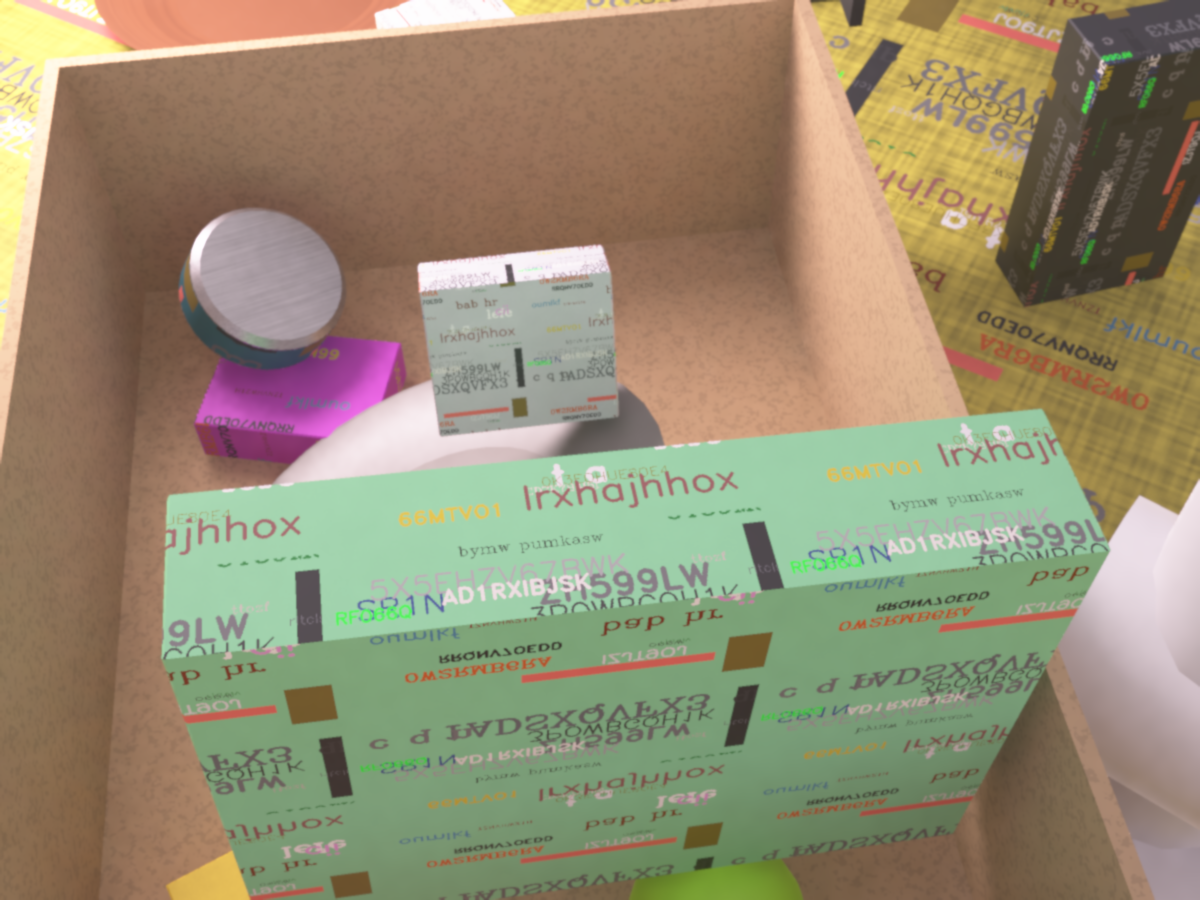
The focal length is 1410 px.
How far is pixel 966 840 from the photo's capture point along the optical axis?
62.4 centimetres

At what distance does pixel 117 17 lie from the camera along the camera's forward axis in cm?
99.2

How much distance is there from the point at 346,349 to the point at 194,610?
0.411 m

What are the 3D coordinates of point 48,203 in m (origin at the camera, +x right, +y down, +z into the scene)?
(-0.265, -0.118, 0.675)

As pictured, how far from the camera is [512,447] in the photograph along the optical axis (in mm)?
712

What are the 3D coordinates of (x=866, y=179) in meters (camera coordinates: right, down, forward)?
(0.126, -0.128, 0.665)

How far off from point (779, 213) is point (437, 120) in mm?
213

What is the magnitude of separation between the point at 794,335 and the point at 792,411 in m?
0.058

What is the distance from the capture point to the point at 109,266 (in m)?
0.776

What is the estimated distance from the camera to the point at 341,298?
2.523 ft

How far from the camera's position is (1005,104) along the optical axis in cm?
95.9

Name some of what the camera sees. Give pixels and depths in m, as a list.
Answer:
- can [262,289]: 0.747 m

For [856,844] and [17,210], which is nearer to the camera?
[856,844]

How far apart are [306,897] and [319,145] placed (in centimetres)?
43.3

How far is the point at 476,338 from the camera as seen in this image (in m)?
0.642

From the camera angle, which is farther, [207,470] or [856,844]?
[207,470]

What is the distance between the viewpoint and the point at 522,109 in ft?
2.573

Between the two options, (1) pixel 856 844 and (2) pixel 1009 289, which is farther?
(2) pixel 1009 289
